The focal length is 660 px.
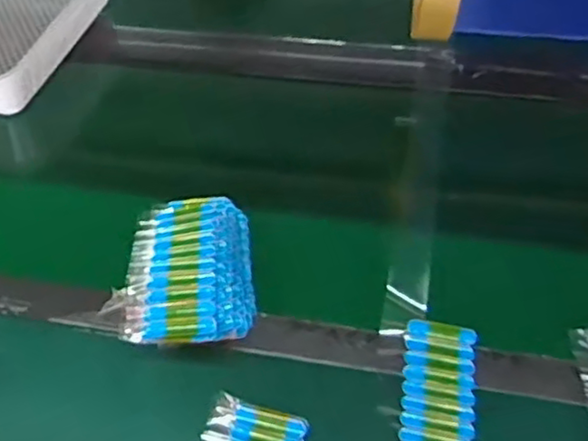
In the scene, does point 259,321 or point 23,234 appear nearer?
point 259,321

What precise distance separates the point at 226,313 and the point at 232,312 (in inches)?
0.43

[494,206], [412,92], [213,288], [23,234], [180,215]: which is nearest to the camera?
[213,288]

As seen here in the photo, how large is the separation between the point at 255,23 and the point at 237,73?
123.6 cm

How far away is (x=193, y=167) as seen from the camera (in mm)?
1012

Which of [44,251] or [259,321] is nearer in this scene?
[259,321]

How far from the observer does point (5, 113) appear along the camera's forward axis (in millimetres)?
863

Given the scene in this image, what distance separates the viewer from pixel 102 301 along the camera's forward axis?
2.173 feet

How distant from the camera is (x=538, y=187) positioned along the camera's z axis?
1069mm

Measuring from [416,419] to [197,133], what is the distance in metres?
0.568

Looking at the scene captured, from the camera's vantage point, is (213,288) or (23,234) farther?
(23,234)

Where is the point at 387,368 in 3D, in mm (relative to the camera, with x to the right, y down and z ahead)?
(85, 140, 627)

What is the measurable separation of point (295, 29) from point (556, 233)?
1216mm

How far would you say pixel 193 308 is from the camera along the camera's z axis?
0.591 m

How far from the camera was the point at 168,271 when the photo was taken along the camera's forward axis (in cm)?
61.7

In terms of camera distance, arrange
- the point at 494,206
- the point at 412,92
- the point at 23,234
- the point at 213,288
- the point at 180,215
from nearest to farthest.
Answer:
1. the point at 213,288
2. the point at 180,215
3. the point at 23,234
4. the point at 412,92
5. the point at 494,206

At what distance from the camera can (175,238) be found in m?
0.641

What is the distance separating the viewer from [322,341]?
638mm

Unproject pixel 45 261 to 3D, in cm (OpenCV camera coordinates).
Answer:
(-30.9, 5.1, 78.3)

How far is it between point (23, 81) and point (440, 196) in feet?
2.115

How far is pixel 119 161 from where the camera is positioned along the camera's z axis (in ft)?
3.222

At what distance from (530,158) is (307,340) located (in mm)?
575

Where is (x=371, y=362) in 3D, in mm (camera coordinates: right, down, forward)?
(71, 136, 631)
